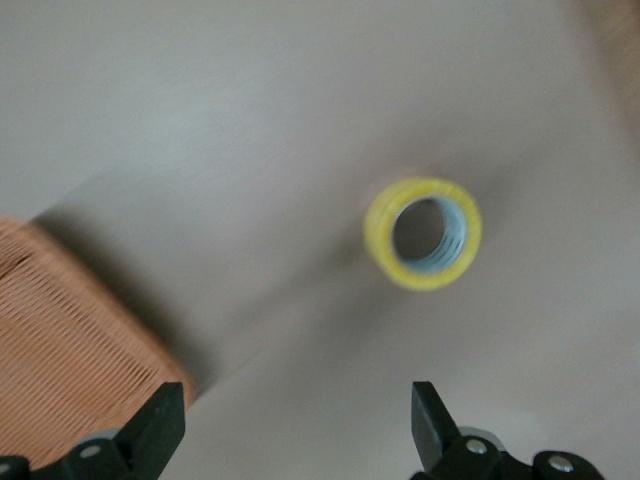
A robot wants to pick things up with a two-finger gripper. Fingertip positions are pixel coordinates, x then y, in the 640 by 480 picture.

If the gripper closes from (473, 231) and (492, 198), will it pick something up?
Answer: No

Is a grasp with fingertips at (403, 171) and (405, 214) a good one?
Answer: Yes

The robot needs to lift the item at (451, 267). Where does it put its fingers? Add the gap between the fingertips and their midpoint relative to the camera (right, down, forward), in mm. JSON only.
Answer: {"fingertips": [[428, 209], [446, 174]], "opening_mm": 41, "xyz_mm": [121, -56, 411]}

